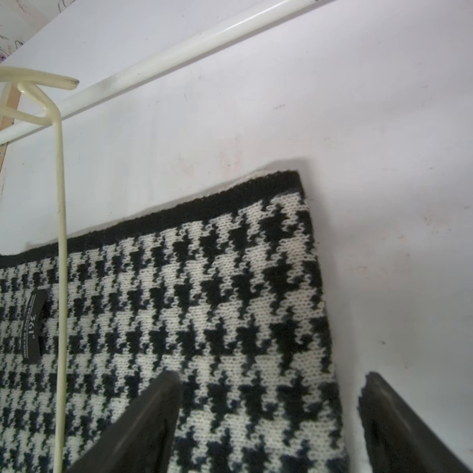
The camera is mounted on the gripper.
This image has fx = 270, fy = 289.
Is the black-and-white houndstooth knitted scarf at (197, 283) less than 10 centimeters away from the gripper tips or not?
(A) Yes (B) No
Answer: A
